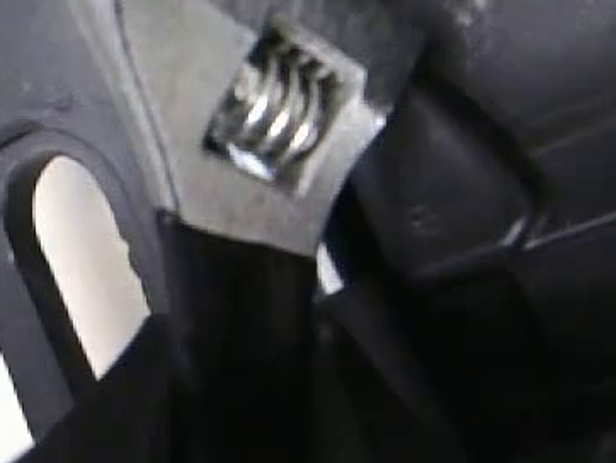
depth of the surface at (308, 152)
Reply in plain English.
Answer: Seen from the camera, the surface at (308, 152) lies at a depth of 101 millimeters.
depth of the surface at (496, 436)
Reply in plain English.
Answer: Seen from the camera, the surface at (496, 436) lies at a depth of 133 millimeters.
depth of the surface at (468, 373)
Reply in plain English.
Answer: Seen from the camera, the surface at (468, 373) lies at a depth of 138 millimeters.
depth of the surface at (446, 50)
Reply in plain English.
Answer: Seen from the camera, the surface at (446, 50) lies at a depth of 117 millimeters.
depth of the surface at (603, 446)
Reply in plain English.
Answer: Seen from the camera, the surface at (603, 446) lies at a depth of 121 millimeters.
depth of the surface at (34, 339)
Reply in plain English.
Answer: Seen from the camera, the surface at (34, 339) lies at a depth of 147 millimeters.
